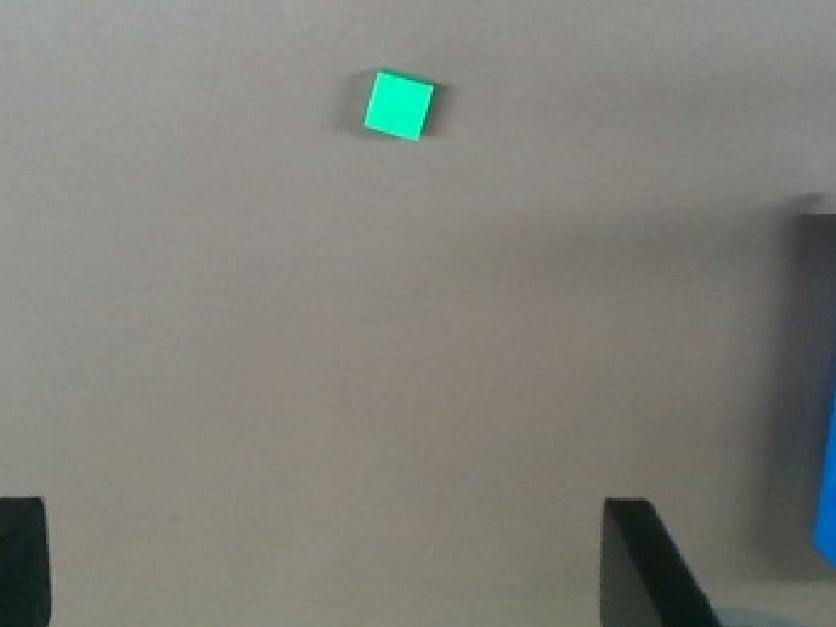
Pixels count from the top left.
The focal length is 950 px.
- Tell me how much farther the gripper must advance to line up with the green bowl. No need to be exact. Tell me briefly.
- I don't see the green bowl anywhere in the frame.
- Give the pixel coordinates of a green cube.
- (402, 105)
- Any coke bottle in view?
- no
